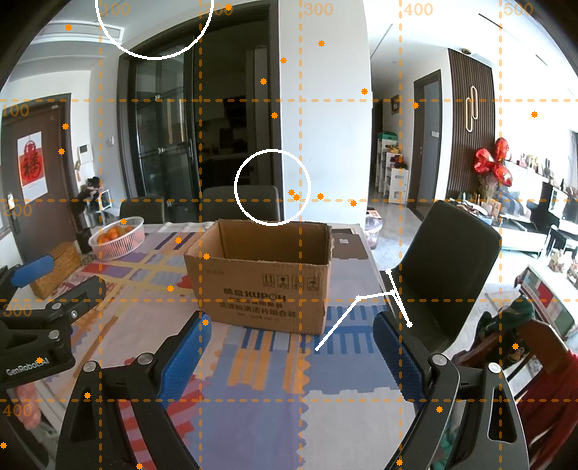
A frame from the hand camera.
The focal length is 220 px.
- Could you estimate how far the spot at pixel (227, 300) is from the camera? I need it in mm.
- 359mm
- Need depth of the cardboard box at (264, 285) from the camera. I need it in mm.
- 326mm
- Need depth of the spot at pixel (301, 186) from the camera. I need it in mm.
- 1502mm
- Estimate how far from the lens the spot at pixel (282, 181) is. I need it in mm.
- 1501mm
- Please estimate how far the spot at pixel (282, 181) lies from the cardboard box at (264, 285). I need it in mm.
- 1286mm
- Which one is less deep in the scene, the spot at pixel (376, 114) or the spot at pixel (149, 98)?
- The spot at pixel (149, 98)
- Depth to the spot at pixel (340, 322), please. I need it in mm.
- 400mm
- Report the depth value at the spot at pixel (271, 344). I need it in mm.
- 358mm
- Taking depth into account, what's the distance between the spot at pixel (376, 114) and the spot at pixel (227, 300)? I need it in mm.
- 5151mm
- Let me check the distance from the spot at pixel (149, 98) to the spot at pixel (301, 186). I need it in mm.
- 1625mm
